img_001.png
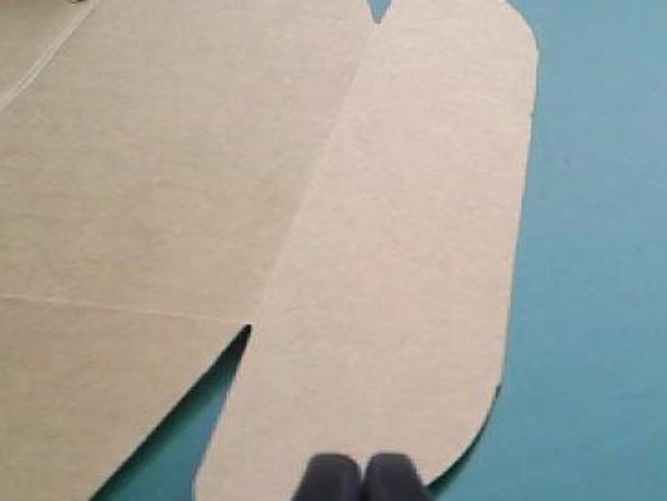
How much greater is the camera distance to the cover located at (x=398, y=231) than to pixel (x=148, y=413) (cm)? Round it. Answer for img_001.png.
9 centimetres
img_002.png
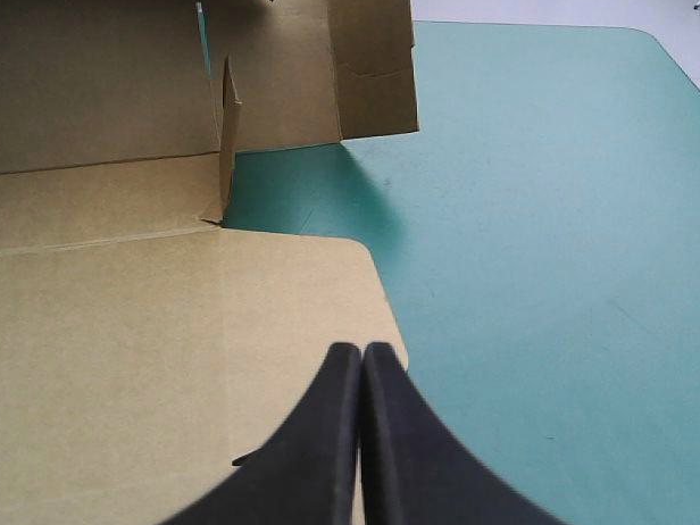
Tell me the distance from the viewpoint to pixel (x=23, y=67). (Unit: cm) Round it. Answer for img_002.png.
39 centimetres
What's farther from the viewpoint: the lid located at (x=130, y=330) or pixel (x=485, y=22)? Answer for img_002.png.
pixel (x=485, y=22)
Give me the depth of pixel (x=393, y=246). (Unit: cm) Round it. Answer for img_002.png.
39 centimetres
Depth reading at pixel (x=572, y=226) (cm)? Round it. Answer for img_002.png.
41 centimetres
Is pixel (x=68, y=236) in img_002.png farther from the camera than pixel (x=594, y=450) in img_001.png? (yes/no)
yes
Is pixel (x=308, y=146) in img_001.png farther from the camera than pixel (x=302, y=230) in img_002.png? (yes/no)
yes
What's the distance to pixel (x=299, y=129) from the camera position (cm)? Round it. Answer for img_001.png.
49 centimetres
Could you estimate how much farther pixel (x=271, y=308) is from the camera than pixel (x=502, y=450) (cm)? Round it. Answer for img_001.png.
5 centimetres
